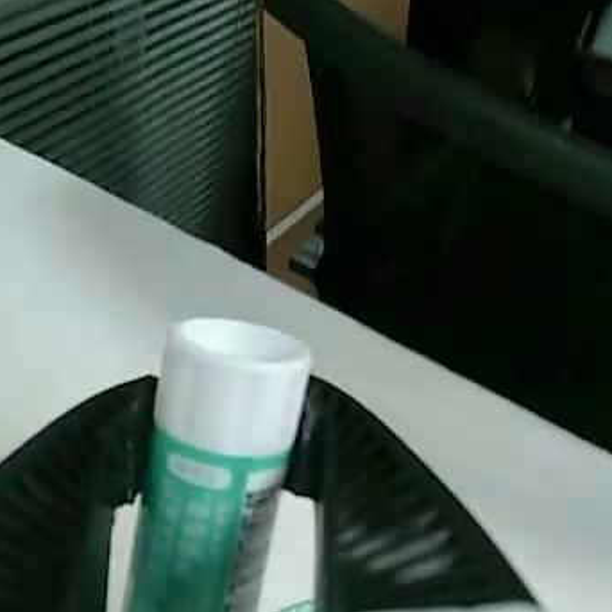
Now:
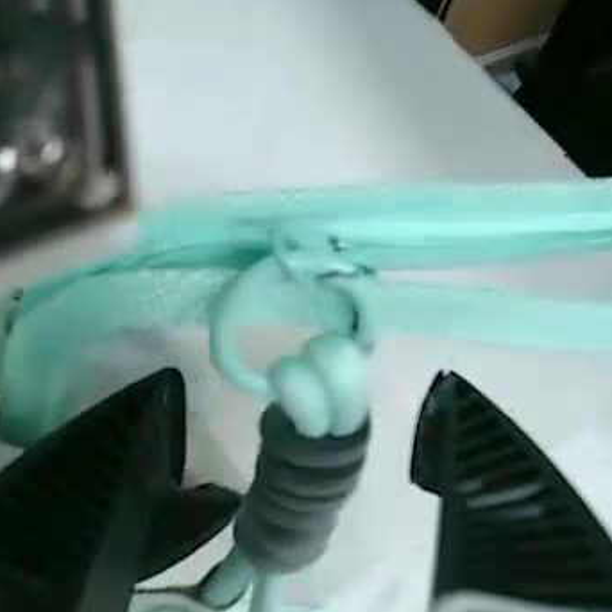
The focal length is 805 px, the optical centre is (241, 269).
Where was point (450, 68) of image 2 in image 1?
[228, 277]
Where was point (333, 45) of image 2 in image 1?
[122, 300]
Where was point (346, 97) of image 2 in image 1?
[145, 343]
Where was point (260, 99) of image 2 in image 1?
[69, 379]
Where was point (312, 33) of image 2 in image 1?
[100, 296]
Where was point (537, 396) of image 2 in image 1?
hidden
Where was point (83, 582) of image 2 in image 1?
on the gripper
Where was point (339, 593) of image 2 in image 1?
out of view
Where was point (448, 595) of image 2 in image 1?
on the gripper
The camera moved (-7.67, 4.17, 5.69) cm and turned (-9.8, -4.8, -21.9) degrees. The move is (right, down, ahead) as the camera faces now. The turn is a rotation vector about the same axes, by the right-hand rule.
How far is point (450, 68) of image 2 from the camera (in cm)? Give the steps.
Match in image 1: (228, 277)
Lens distortion: small
With the camera's turn undone = (228, 277) rotated by (9.8, 4.8, 21.9) degrees = (319, 149)
Shift in x = 319 - 450 = -131 px
Pixels from centre = 319 - 241 = 78 px
Depth = (focal length * move right - pixels from centre * move ahead) / shift = (805 * (-7.67) - 78 * 5.69) / (-131) = (-6174.35 - 443.82) / (-131) = -6618.17 / (-131) = 50.5 cm
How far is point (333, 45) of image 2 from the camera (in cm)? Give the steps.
Match in image 1: (122, 300)
Lens distortion: small
With the camera's turn undone = (122, 300) rotated by (9.8, 4.8, 21.9) degrees = (211, 131)
Shift in x = 211 - 333 = -122 px
Pixels from centre = 211 - 241 = -30 px
Depth = (focal length * move right - pixels from centre * move ahead) / shift = (805 * (-7.67) - (-30) * 5.69) / (-122) = (-6174.35 - (-170.7)) / (-122) = -6003.65 / (-122) = 49.2 cm
